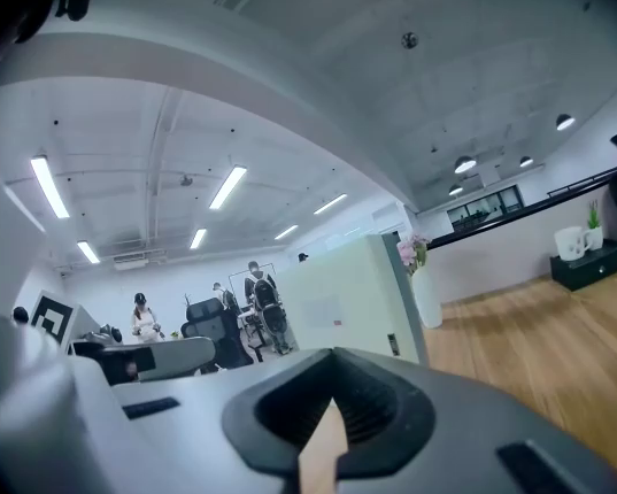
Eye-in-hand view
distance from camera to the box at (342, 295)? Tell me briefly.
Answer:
Measured from the camera, the box at (342, 295) is 0.251 m away.
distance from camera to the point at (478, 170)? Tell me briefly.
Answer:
Measured from the camera, the point at (478, 170) is 3.850 m away.
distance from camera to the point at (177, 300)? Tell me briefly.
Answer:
Measured from the camera, the point at (177, 300) is 4.376 m away.
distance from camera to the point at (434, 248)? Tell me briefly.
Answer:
Measured from the camera, the point at (434, 248) is 0.573 m away.
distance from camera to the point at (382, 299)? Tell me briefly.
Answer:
Measured from the camera, the point at (382, 299) is 0.211 m away.
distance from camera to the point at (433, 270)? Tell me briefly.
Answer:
Measured from the camera, the point at (433, 270) is 0.579 m away.
